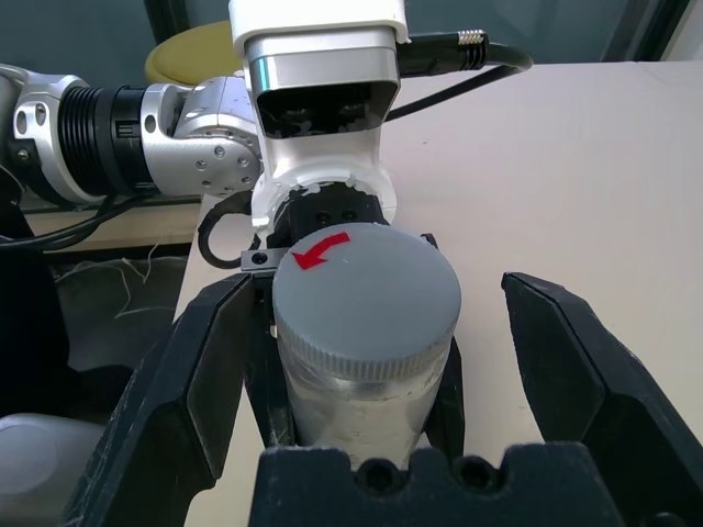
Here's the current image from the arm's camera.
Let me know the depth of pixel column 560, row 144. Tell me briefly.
I'd estimate 50.1 cm.
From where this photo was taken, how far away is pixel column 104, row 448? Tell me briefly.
Around 6.9 cm.
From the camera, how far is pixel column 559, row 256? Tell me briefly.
Estimated at 36.5 cm.
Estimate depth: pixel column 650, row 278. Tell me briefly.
34.8 cm from the camera.
